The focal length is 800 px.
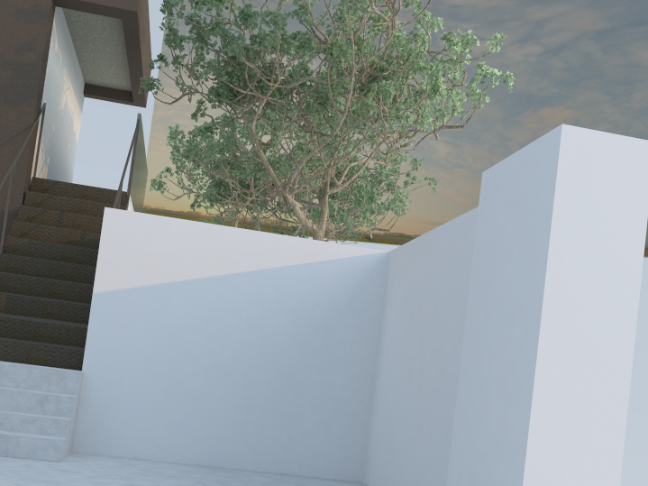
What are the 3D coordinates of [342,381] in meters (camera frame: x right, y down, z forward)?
(0.17, 1.33, 7.53)

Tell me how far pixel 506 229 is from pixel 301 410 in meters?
3.74

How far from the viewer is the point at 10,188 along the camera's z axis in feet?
28.0

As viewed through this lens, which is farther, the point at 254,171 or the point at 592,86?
the point at 592,86

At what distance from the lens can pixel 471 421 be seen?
428cm

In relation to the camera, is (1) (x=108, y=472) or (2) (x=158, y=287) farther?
(2) (x=158, y=287)

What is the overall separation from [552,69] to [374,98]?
1255cm

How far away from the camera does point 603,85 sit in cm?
2034

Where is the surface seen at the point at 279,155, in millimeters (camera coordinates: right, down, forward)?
(-622, -1214, 11419)

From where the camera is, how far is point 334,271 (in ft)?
25.2

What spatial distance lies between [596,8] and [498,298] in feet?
61.2

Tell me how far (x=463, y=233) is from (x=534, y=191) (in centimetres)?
181

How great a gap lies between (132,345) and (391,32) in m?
4.06

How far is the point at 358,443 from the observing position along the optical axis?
7471 mm

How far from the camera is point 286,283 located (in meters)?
7.56

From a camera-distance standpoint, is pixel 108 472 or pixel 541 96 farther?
pixel 541 96

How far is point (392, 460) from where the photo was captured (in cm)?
657

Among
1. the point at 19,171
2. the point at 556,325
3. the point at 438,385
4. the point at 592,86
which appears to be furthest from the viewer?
the point at 592,86

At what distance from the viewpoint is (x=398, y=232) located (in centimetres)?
2131

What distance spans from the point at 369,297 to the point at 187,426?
6.94 feet

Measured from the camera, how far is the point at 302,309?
24.8ft

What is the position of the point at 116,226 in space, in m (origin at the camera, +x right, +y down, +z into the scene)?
(-1.90, -0.14, 7.34)

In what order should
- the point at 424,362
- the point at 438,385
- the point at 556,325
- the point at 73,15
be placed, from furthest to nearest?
the point at 73,15 → the point at 424,362 → the point at 438,385 → the point at 556,325
